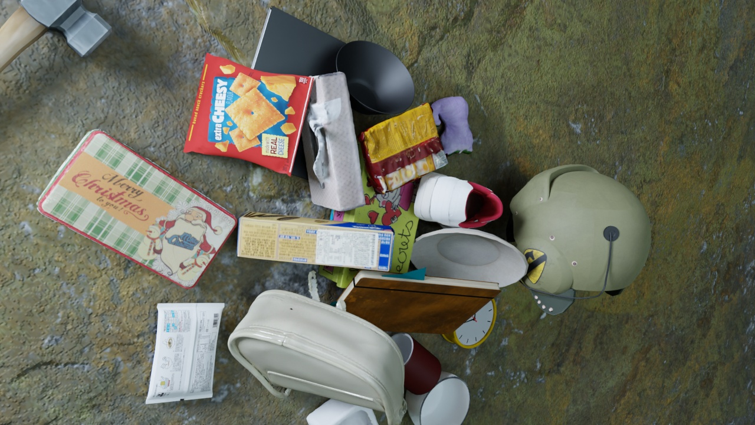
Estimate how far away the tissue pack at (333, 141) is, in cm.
73.2
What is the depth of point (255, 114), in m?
0.68
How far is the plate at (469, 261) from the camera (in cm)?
86.4
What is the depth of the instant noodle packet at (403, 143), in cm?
76.8
